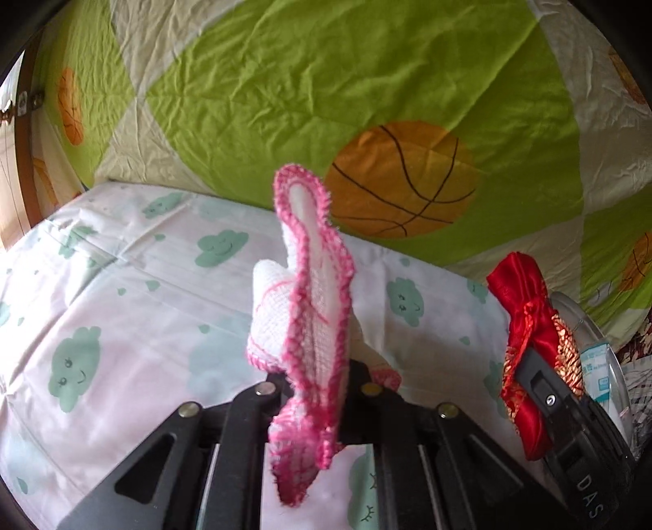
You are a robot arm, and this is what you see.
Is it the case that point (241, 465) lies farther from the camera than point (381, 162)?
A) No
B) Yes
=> A
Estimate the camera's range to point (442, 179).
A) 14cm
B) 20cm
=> B
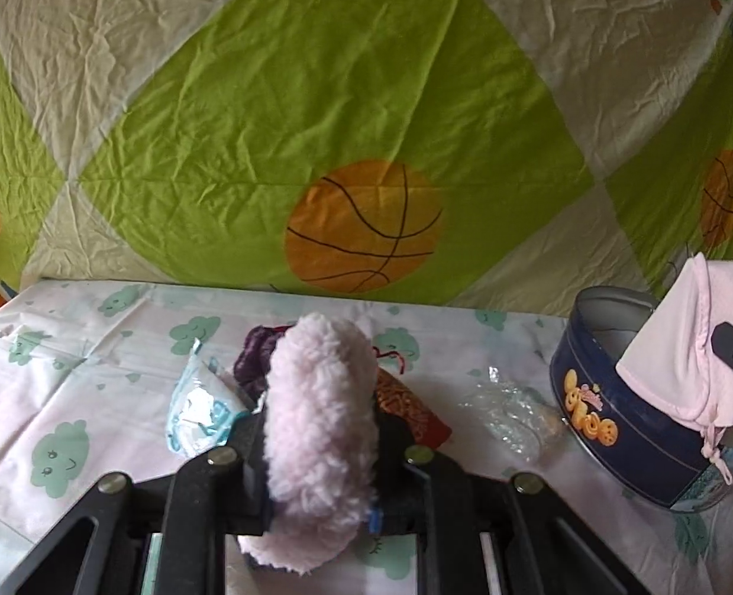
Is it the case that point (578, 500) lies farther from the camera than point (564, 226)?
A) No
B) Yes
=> A
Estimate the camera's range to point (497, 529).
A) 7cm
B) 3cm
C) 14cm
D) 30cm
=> A
